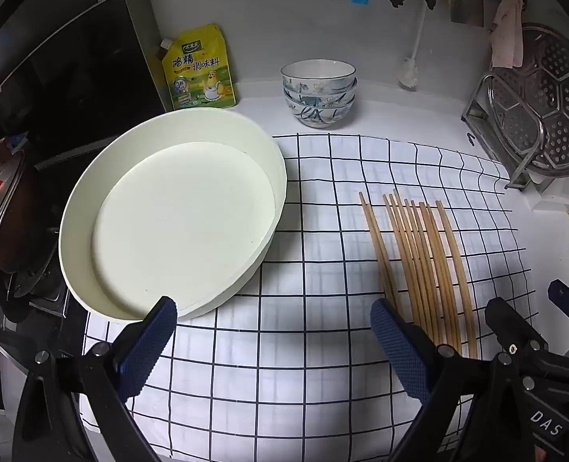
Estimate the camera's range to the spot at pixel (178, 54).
Roughly 32.5 cm.

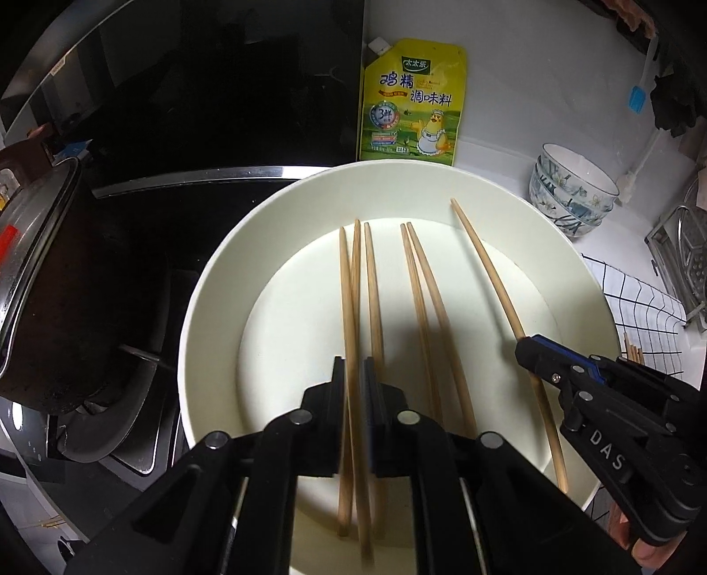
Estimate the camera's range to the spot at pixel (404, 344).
Roughly 18.3 cm.

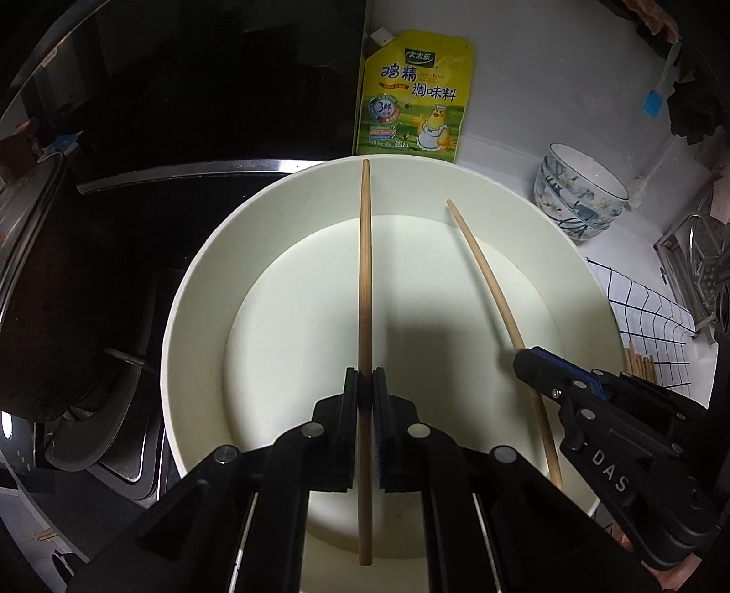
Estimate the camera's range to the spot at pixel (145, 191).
Roughly 26.7 cm.

